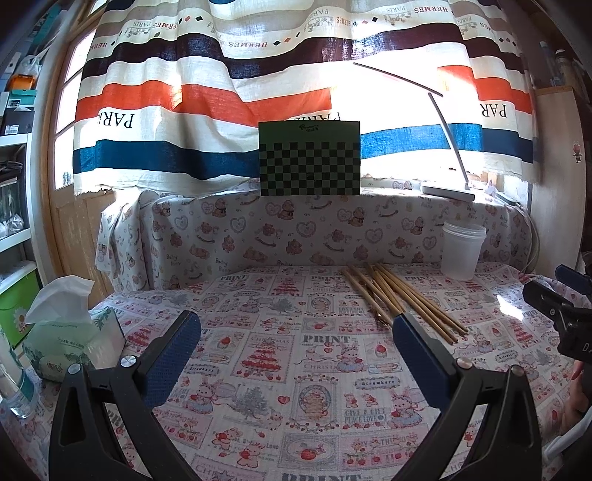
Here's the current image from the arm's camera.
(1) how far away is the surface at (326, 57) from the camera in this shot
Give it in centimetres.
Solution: Measured from the camera, the surface at (326, 57) is 35.6 centimetres away.
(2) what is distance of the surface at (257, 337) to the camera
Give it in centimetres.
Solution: The camera sees the surface at (257, 337) at a depth of 25.1 centimetres.
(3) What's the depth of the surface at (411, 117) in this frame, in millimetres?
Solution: The z-distance from the camera to the surface at (411, 117) is 429 millimetres.
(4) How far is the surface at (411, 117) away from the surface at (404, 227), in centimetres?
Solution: The 3D distance between the surface at (411, 117) and the surface at (404, 227) comes to 28.2 centimetres.
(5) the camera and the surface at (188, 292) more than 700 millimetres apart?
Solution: Nope
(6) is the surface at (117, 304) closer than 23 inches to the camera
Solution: Yep
